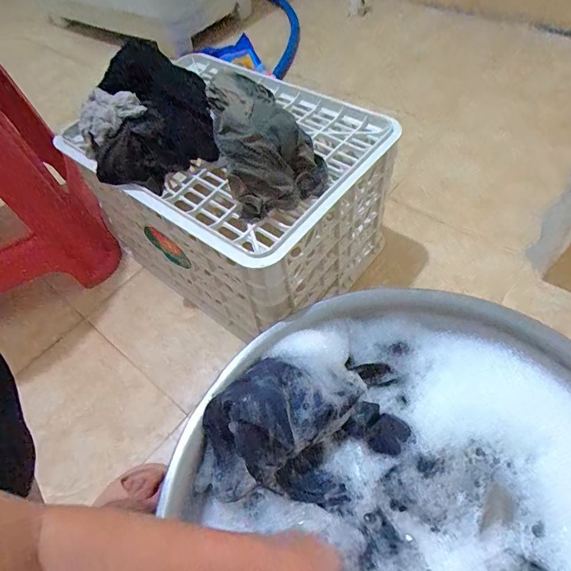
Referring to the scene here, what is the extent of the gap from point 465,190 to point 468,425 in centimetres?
54.6

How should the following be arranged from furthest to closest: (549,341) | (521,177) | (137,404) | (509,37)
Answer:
(509,37) > (521,177) > (137,404) > (549,341)

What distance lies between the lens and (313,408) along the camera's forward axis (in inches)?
16.51

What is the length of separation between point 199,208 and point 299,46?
2.952 ft

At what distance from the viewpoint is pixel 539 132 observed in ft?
2.951

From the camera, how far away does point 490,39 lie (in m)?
1.103

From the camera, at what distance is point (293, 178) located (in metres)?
0.470

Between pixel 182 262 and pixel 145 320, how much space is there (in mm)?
162

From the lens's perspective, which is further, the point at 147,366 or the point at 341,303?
the point at 147,366

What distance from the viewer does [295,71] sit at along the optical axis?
3.706ft

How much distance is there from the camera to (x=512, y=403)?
0.461m

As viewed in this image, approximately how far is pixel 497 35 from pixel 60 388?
1.430 meters

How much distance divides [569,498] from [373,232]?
46.0 centimetres

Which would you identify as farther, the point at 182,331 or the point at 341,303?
the point at 182,331

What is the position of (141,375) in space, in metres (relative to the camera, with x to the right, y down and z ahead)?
(-0.253, 0.157, 0.669)

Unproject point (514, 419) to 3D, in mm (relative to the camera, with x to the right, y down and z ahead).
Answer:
(272, 159, 453)

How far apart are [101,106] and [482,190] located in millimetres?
743

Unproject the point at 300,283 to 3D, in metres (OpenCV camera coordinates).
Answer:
(0.021, -0.003, 0.553)

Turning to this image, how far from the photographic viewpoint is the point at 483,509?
41.7 cm

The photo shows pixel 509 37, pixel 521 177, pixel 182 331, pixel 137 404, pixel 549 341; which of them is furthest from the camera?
pixel 509 37

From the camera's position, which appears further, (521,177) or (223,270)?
(521,177)

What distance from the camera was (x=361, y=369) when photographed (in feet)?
1.654

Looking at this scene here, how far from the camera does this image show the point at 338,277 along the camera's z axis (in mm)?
666
